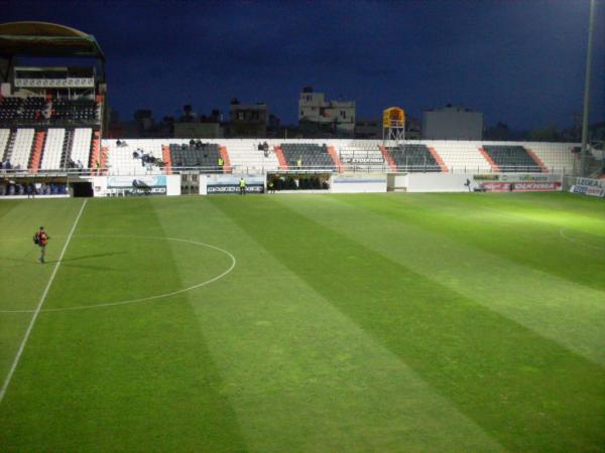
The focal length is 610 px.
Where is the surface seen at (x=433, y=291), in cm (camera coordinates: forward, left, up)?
(1698, -361, -180)

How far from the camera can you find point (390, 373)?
36.9 ft

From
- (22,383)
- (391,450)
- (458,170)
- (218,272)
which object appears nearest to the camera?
(391,450)

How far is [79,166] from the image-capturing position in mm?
43969

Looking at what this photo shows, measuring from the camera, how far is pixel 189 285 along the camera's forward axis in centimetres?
1745

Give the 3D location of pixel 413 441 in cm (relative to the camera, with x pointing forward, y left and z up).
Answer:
(884, -160, -310)

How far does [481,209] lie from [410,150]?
781 inches

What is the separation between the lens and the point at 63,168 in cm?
4375

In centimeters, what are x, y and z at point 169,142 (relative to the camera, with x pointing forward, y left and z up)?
(5119, 1105, 701)

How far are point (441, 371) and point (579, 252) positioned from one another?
14.1m

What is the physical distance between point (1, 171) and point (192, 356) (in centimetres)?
3500

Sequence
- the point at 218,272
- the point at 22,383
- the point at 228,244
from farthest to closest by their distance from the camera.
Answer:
the point at 228,244
the point at 218,272
the point at 22,383

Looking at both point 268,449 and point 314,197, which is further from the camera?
point 314,197

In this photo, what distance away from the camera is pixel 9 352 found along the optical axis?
12211 mm

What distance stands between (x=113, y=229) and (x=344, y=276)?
13.0m

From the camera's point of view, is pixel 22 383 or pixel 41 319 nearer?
pixel 22 383

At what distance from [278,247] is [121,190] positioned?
21897 millimetres

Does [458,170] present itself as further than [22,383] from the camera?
Yes

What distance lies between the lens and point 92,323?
14039 mm

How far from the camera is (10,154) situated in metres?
45.5

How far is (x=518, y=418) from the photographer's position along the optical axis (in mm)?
9523

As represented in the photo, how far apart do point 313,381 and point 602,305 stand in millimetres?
8935

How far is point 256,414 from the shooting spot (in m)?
9.65
